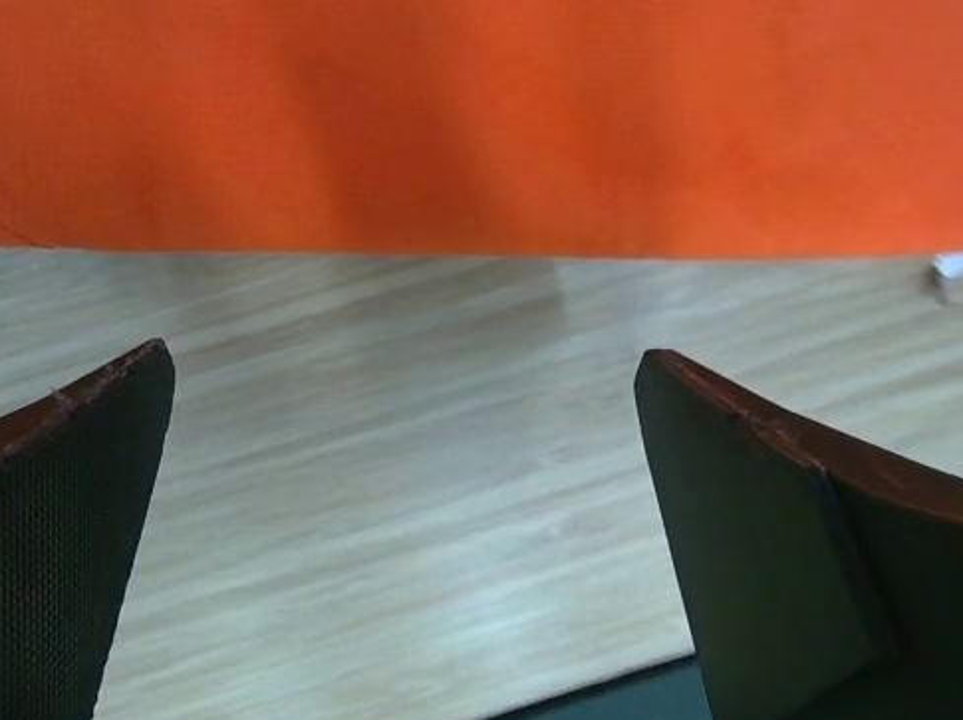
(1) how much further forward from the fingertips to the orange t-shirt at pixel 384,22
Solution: 4.7 centimeters along the approach axis.
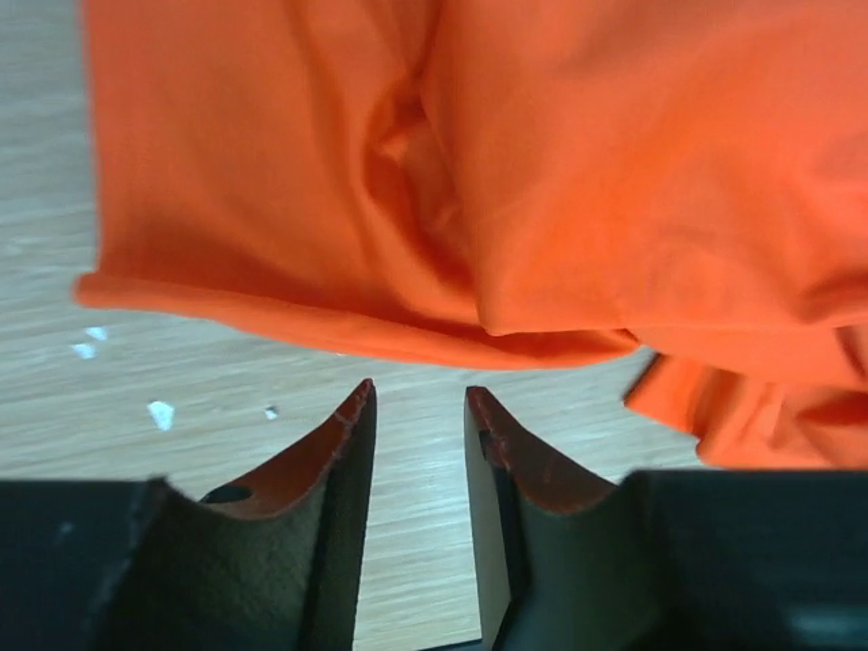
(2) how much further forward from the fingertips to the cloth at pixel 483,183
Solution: 5.7 centimeters along the approach axis.
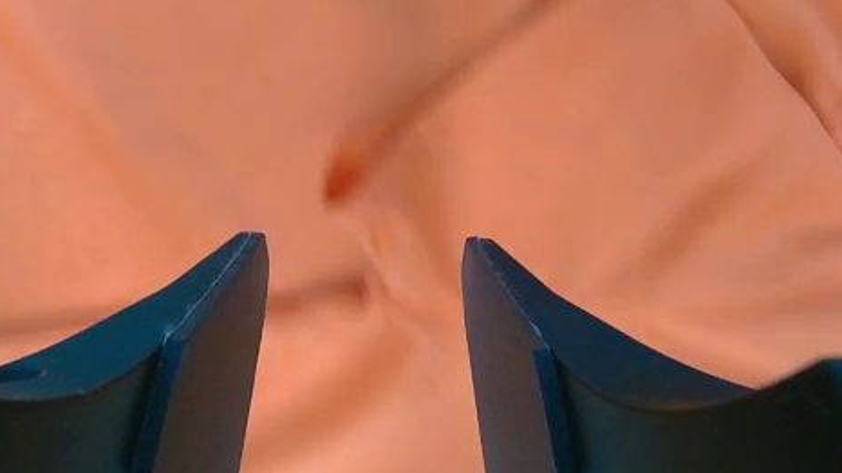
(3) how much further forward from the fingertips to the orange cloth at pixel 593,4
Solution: 10.7 centimeters along the approach axis.
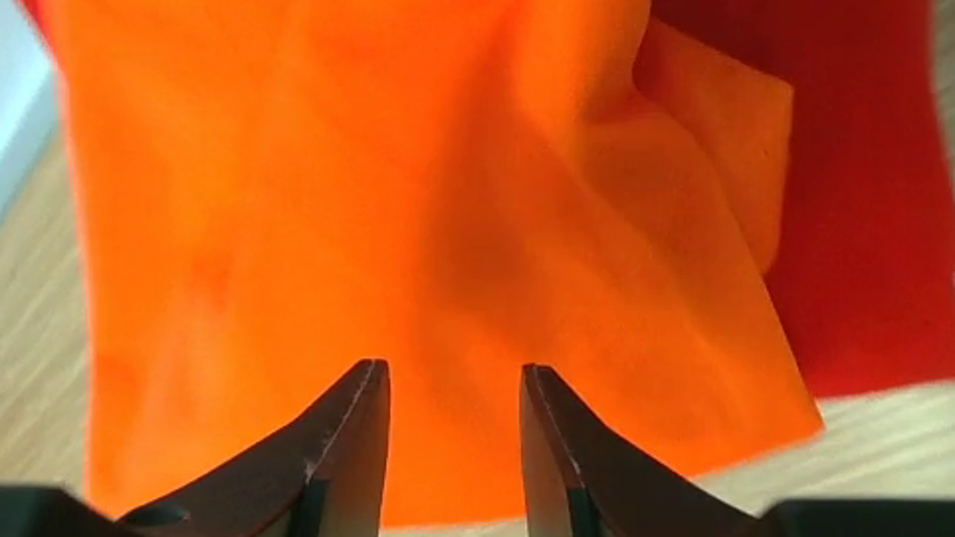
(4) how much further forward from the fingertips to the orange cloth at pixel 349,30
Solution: 7.6 centimeters along the approach axis.
